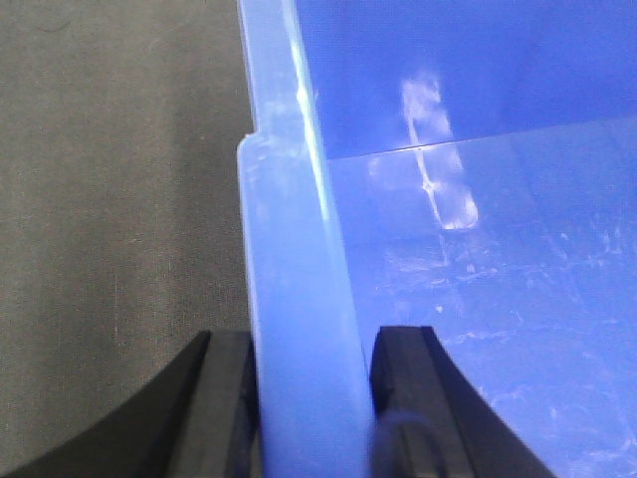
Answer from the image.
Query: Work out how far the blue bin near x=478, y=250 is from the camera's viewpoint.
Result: 295 millimetres.
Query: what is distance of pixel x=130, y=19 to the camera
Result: 625 millimetres.
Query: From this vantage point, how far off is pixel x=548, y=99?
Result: 306 millimetres.
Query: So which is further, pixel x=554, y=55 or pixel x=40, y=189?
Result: Pixel x=40, y=189.
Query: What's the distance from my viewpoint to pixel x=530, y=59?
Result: 274 millimetres.
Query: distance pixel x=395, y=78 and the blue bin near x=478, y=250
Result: 113 millimetres.
